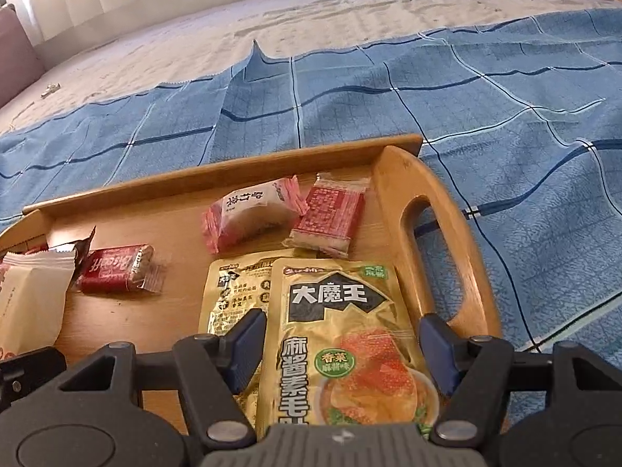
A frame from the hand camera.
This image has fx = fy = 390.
Input: Jaw opening for the red cracker packet near (330,215) (cm)?
Output: 3.3 cm
Input: distance camera the red cracker packet near (330,215)
(Unit: cm)
Output: 23.8 cm
Input: Farther one, the yellow-green snack pouch near (343,340) or the gold pouch near (233,299)?
Output: the gold pouch
Input: Estimate the camera's range to the red biscuit packet near (118,268). (Unit: cm)
Output: 22.2 cm
